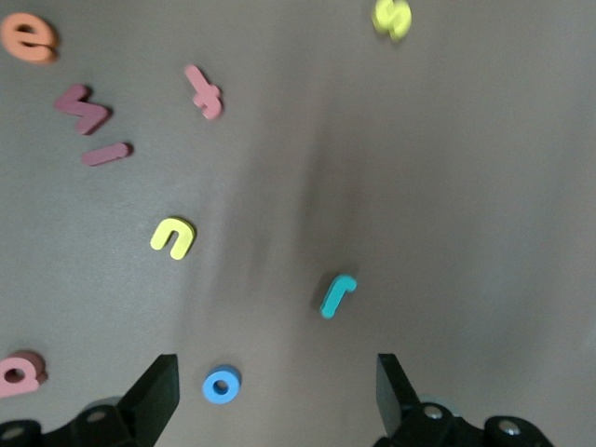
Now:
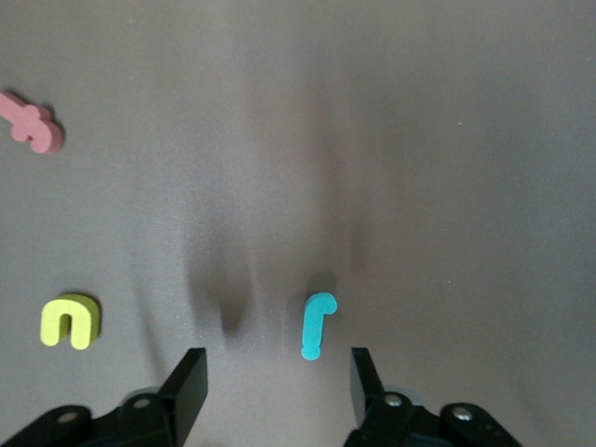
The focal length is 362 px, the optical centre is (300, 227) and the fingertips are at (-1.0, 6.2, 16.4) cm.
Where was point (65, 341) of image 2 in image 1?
[166, 249]
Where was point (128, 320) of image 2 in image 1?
[211, 250]
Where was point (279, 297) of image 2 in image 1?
[317, 269]
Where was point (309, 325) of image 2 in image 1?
[333, 294]
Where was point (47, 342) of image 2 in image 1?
[153, 246]
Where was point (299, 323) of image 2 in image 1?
[325, 290]
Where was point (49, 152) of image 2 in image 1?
[213, 119]
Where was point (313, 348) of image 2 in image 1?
[330, 310]
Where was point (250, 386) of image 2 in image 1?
[274, 327]
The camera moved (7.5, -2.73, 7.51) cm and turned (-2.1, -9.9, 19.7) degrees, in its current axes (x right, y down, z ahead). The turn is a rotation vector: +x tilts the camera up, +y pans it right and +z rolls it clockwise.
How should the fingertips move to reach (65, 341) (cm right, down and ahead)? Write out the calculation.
Same point in image 1: (166, 249)
Lens distortion: small
With the camera's turn undone = (166, 249) rotated by (2.1, 9.9, -19.7) degrees = (245, 267)
Shift in x = 245 - 65 = 180 px
Pixels from centre = 245 - 300 = -55 px
Depth = (focal length * move right - pixels from centre * move ahead) / shift = (362 * 7.5 - (-55) * 7.51) / 180 = (2715 - (-413.05)) / 180 = 3128.05 / 180 = 17.4 cm
Right of the camera = (x - centre x) * depth / focal length = (65 - 300) * 17.4 / 362 = -11.3 cm
Down from the camera = (y - centre y) * depth / focal length = (341 - 227) * 17.4 / 362 = 5.5 cm
Offset = (right, down, depth) - fingertips = (-11.3, 5.5, 17.4) - (-1.0, 6.2, 16.4) = (-10.3, -0.7, 1.0) cm
If I closed now, would that point be between the fingertips? no
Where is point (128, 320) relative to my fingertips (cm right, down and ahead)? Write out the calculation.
Same point in image 1: (211, 250)
Lens distortion: small
With the camera's turn undone = (211, 250) rotated by (2.1, 9.9, -19.7) degrees = (284, 254)
Shift in x = 284 - 128 = 156 px
Pixels from centre = 284 - 300 = -16 px
Depth = (focal length * move right - pixels from centre * move ahead) / shift = (362 * 7.5 - (-16) * 7.51) / 156 = (2715 - (-120.16)) / 156 = 2835.16 / 156 = 18.2 cm
Right of the camera: about -8.8 cm
Down from the camera: about 4.7 cm
Offset = (right, down, depth) - fingertips = (-8.8, 4.7, 18.2) - (-1.0, 6.2, 16.4) = (-7.8, -1.5, 1.8) cm
If I closed now, would that point be between the fingertips? no
